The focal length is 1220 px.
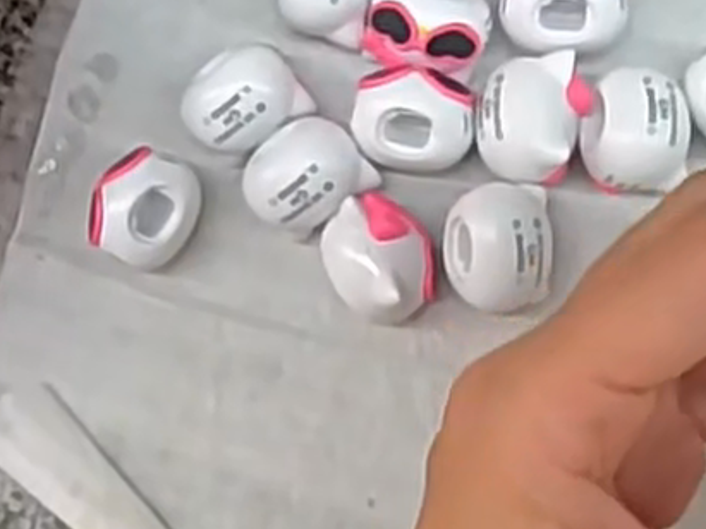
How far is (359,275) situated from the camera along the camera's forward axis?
24.5 centimetres

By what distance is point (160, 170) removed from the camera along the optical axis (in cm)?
25.4

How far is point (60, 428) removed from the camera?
0.262 metres

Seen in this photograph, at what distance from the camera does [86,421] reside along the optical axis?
264mm

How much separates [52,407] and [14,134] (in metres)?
0.065

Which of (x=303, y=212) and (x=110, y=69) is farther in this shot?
(x=110, y=69)

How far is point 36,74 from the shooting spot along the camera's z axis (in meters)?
0.282

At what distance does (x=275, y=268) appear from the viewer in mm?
264

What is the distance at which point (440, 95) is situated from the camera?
0.811ft

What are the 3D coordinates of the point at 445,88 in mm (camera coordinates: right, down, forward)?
(19, -36, 250)

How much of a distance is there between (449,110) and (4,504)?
130mm

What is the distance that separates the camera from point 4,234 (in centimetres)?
27.6

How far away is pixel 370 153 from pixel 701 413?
0.285 feet

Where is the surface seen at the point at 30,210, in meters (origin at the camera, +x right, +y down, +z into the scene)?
(-0.074, -0.012, 0.275)

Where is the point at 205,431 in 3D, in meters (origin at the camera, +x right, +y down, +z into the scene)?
(-0.032, 0.036, 0.261)

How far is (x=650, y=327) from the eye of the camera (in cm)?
16.0

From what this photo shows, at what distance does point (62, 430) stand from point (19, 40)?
94 mm

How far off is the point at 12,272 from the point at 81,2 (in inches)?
2.53

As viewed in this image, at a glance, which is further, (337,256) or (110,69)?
(110,69)
